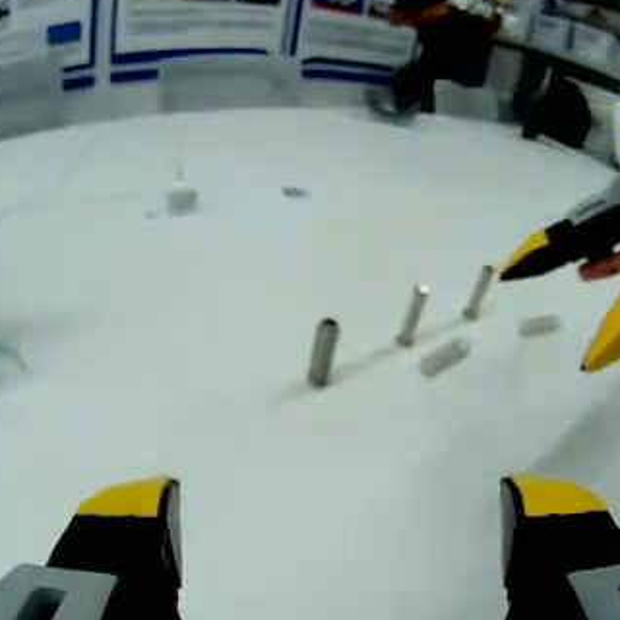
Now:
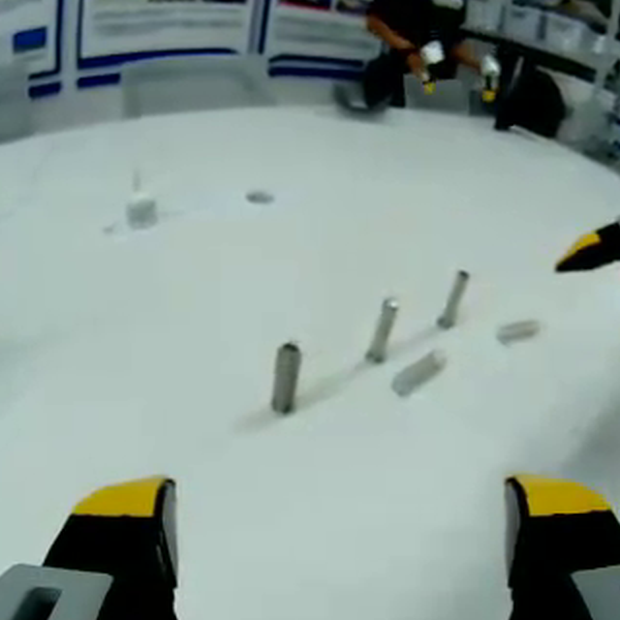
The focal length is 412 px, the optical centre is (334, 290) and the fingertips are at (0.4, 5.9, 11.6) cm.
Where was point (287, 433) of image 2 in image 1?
[318, 408]
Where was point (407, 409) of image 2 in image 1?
[432, 393]
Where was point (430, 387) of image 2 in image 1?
[455, 372]
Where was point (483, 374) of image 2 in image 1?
[505, 364]
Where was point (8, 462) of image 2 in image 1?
[45, 424]
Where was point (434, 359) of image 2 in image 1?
[459, 346]
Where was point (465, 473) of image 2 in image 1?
[483, 464]
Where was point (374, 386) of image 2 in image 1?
[403, 367]
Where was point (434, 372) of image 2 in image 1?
[460, 358]
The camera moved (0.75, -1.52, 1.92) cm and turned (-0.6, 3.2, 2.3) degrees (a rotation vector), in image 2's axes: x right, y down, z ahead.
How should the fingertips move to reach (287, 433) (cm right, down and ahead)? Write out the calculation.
Match in image 1: (318, 408)
Lens distortion: too large to triangulate
Estimated depth ≈ 26.3 cm
Right of the camera ≈ -3.1 cm
Down from the camera ≈ 9.6 cm
Offset = (right, down, depth) − fingertips = (-3.1, 9.6, 26.3) − (0.4, 5.9, 11.6) = (-3.5, 3.7, 14.7) cm
Would closing now pinch that exact spot? no
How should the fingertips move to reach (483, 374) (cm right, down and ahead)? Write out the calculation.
Match in image 1: (505, 364)
Lens distortion: noticeable, but triangulation still works here
Corrected for the turn = (505, 364) rotated by (0.6, -3.2, -2.3) degrees = (481, 352)
Shift in y = 352 − 374 = -22 px
Pixels from centre = 352 − 290 = 62 px
Depth = (focal length × move down − pixels from centre × move ahead) / shift = (412 × (-1.52) − 62 × 1.92) / (-22) = (-626.24 − 119.04) / (-22) = -745.28 / (-22) = 33.9 cm
Right of the camera ≈ 13.1 cm
Down from the camera ≈ 7.4 cm
Offset = (right, down, depth) − fingertips = (13.1, 7.4, 33.9) − (0.4, 5.9, 11.6) = (12.7, 1.5, 22.3) cm
Would closing now pinch that exact spot? no
